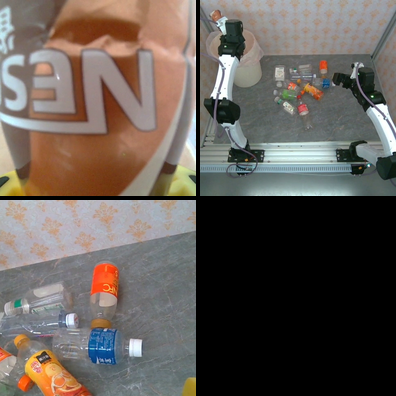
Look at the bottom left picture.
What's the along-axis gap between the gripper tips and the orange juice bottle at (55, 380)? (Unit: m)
0.179
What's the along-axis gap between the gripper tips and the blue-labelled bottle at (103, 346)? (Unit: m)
0.207
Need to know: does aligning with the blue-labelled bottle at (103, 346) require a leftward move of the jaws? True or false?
false
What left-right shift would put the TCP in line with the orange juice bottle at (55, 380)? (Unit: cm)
left 4.6
